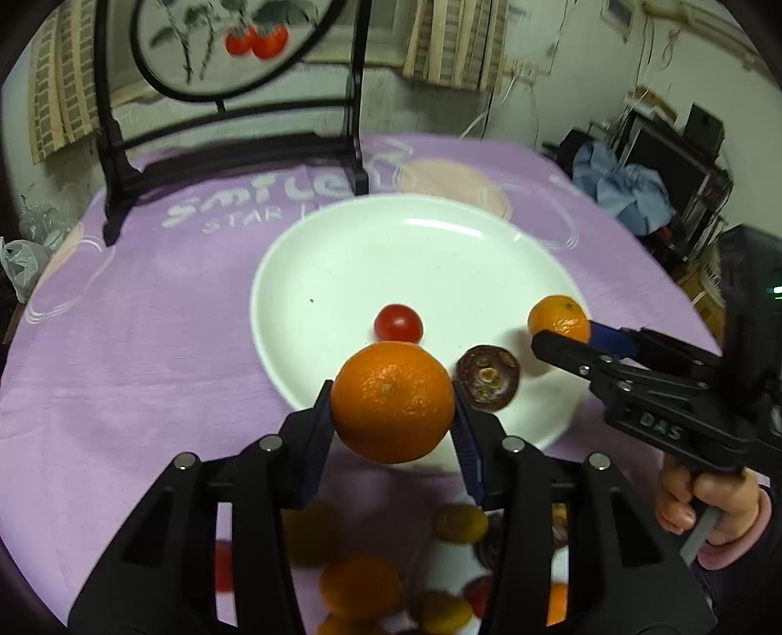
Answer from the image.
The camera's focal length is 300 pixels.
> Under the convention that brightness falls off with distance from the lens in a depth image, which object shows up more dimly, the smaller tangerine at x=556, y=315 or the large tangerine at x=393, y=408?
the smaller tangerine
> To group a napkin with the smaller tangerine at x=556, y=315, which side of the photo, left or right, should it be placed on?
right
> If this image had been mistakenly mirrored left-to-right, on which side of the smaller tangerine at x=556, y=315 would the cherry tomato at x=398, y=323 appear, right or left?
right
> Suppose a person claims the large tangerine at x=393, y=408 is farther from the lens than the cherry tomato at x=398, y=323. Is that person right or wrong?
wrong
